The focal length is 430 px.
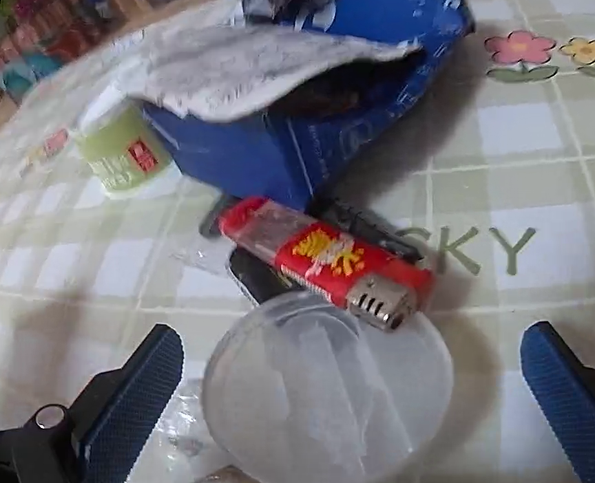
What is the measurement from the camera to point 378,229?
14.2cm

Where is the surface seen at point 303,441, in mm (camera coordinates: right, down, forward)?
(0, 58, 114)

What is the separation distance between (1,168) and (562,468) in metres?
0.59

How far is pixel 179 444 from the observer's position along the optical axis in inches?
5.56

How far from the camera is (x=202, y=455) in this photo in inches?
5.35

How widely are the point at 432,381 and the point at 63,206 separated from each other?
283 millimetres

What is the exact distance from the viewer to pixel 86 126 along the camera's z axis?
22.5 cm

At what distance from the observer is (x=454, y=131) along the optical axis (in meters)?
0.18

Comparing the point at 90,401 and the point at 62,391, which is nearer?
the point at 90,401

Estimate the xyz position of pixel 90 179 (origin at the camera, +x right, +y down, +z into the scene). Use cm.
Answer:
(-15.7, -4.3, 29.0)

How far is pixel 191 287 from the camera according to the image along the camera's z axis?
184 millimetres

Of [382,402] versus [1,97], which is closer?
[382,402]

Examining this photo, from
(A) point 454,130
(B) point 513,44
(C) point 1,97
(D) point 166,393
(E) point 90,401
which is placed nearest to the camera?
(E) point 90,401

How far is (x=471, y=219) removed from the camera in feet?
0.49

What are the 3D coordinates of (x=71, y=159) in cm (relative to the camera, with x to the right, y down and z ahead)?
(-19.9, -6.6, 32.8)

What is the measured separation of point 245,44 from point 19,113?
56.1 cm

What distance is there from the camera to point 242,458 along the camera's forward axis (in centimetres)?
11.5

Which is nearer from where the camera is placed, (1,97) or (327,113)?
(327,113)

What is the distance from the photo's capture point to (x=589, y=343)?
0.10 metres

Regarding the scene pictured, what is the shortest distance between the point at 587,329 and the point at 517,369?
0.086 feet

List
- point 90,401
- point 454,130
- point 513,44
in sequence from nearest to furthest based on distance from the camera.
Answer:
1. point 90,401
2. point 454,130
3. point 513,44

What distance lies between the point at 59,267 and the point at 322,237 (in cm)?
19.1

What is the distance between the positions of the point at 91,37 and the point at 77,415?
0.88 m
